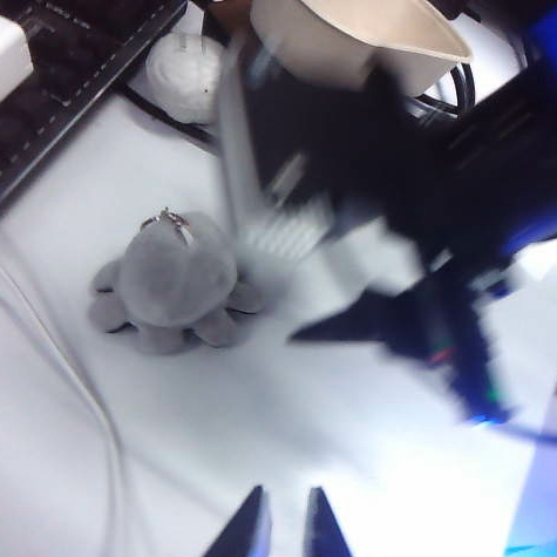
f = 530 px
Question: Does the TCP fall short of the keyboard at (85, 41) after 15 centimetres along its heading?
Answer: yes

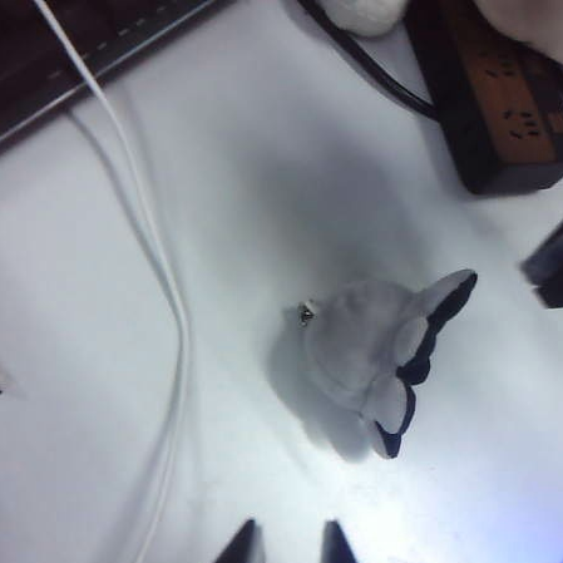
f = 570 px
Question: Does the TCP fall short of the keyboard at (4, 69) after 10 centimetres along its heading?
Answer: yes

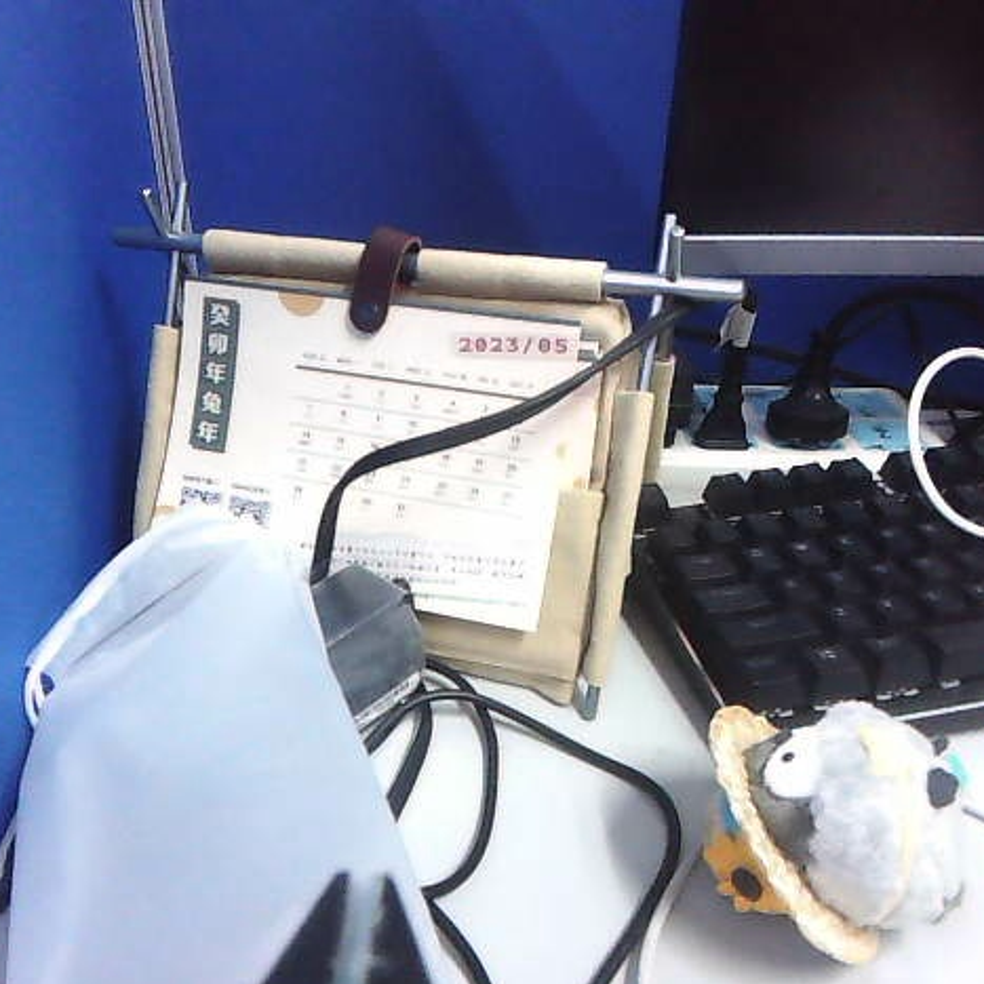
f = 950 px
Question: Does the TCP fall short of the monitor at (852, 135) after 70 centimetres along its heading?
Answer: no

